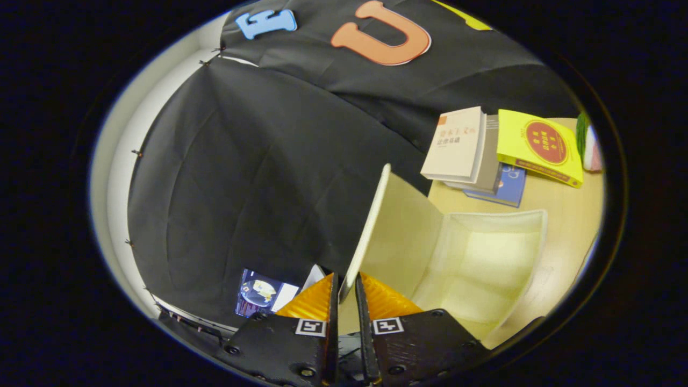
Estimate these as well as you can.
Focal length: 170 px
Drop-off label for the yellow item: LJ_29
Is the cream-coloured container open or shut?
It is open, with its pale inside showing.

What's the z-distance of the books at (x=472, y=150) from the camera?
33.2 centimeters.

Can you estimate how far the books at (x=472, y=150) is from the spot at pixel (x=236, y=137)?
81.0 centimeters.

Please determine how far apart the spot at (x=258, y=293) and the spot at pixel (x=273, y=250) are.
27.7 centimeters.

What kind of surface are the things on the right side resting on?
They are resting on a light wood-coloured tabletop.

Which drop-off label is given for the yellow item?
The drop-off label for the yellow item is LJ_29.

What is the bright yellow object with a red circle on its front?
It looks like a book with a yellow cover.

